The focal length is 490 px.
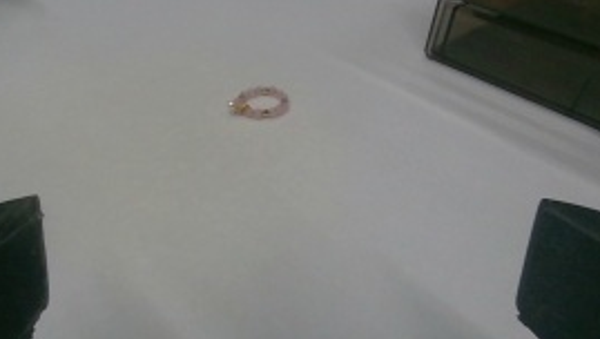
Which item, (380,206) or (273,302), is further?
(380,206)

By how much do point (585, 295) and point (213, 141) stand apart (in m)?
0.17

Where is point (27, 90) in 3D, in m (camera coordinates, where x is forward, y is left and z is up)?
(0.249, 0.149, 0.044)

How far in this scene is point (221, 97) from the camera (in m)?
0.26

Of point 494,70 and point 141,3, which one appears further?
point 141,3

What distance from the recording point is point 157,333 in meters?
0.15

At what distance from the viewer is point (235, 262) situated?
0.581 ft

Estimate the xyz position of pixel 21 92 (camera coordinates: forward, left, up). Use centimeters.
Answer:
(24.7, 15.2, 4.2)

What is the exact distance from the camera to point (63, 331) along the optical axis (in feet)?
0.49

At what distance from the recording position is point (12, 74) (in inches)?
10.23

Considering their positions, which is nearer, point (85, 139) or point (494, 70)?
point (85, 139)

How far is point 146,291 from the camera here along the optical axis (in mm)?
164

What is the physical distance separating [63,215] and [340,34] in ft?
0.68

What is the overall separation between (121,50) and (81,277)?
0.555ft

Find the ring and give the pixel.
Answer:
(262, 103)

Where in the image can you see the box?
(587, 25)

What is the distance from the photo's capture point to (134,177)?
20.6 cm

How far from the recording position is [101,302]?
0.16 meters

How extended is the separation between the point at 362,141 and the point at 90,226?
129mm
